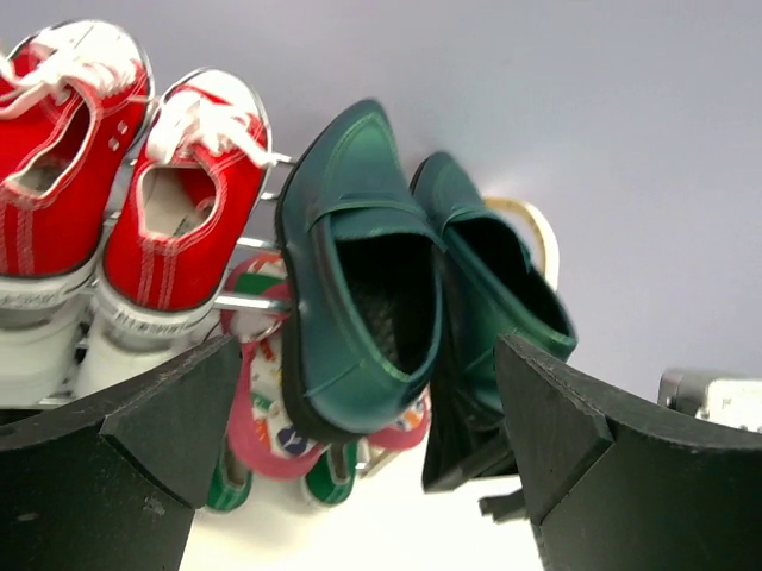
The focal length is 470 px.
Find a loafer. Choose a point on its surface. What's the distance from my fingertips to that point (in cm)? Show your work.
Where the fingertips would meet: pixel (366, 343), depth ≈ 14.9 cm
Loafer: pixel (350, 345), depth ≈ 25.7 cm
Forward = object depth - fingertip depth = 25.7 - 14.9 = 10.8 cm
Right of the fingertips ≈ -1.3 cm
Down from the fingertips ≈ 1.3 cm
Straight-line distance = √(forward² + right² + down²) = √(10.8² + (-1.3)² + 1.3²) = 11.0 cm
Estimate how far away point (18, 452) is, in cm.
6.1
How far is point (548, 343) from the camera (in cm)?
27.9
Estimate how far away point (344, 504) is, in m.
0.62
